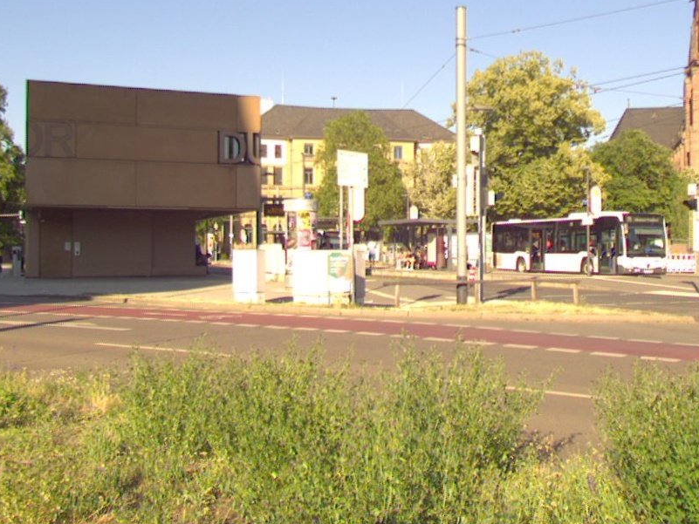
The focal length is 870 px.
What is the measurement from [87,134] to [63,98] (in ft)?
5.12

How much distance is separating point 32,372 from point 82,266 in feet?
91.7

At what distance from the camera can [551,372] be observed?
10.3 meters

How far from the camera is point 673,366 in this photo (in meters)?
10.7

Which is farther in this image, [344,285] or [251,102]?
[251,102]

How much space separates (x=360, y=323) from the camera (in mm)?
16545

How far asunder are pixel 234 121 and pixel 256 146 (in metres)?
1.43

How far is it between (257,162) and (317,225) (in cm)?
999

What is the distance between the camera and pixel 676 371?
10.3 m

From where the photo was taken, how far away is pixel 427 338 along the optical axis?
1385cm

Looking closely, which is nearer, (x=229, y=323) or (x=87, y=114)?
(x=229, y=323)

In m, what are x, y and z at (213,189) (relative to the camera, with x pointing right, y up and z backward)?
(-5.58, 2.93, -36.11)

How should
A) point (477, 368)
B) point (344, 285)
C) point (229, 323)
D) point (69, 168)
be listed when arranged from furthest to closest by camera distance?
point (69, 168)
point (344, 285)
point (229, 323)
point (477, 368)

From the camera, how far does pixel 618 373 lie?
10.3 meters

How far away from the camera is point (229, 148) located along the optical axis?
1439 inches

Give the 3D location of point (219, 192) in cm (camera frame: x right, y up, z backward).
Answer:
(-534, 282, -3618)

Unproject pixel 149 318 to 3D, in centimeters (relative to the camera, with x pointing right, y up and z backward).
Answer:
(-416, -113, -1862)

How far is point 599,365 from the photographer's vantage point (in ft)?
35.6

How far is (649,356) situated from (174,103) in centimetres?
2738

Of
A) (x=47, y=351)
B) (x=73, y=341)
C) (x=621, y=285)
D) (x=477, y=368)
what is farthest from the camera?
(x=621, y=285)

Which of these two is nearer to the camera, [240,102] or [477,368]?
[477,368]

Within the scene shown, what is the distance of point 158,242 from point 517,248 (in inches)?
749

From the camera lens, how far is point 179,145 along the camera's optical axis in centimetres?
3565
